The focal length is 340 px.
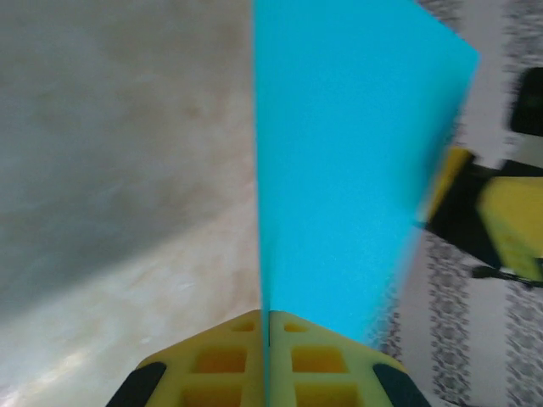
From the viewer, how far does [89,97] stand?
8.20 inches

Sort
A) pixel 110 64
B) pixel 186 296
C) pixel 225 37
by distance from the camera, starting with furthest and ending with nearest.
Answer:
pixel 225 37 > pixel 186 296 > pixel 110 64

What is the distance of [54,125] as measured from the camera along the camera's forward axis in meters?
0.189

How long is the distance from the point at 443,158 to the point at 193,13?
0.248 metres

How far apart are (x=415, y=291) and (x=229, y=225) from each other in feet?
1.721

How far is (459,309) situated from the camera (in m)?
0.667

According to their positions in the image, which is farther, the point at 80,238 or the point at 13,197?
the point at 80,238

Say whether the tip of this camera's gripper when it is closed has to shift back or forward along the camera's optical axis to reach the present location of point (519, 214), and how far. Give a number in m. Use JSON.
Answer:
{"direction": "forward", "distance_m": 0.055}

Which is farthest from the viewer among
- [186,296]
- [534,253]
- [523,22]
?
[523,22]

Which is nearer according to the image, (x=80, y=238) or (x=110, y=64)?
(x=80, y=238)

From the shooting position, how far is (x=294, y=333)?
0.077 m

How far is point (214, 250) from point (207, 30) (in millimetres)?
214

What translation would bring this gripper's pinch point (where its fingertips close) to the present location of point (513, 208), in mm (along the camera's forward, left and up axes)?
(56, -111, 33)

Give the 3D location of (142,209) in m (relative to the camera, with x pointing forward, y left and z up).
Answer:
(0.244, 0.090, -0.003)

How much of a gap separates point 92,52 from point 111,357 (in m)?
0.197

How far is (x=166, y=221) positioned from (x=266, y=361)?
21.5 cm

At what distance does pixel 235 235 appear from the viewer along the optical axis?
1.158 ft

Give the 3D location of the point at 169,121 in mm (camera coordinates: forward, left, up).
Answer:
(272, 79, 69)

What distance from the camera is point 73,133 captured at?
0.198 m

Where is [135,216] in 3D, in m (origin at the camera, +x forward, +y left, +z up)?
(0.238, 0.093, -0.007)

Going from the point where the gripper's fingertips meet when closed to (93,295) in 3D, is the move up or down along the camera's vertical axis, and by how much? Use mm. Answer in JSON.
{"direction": "down", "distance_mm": 21}

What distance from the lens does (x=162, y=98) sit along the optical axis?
0.872ft

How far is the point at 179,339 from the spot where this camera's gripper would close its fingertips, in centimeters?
20.7

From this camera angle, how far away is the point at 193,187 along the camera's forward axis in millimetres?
297

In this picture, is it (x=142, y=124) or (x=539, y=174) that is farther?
(x=142, y=124)

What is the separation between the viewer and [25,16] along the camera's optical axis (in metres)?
0.177

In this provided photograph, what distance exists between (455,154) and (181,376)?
0.225 meters
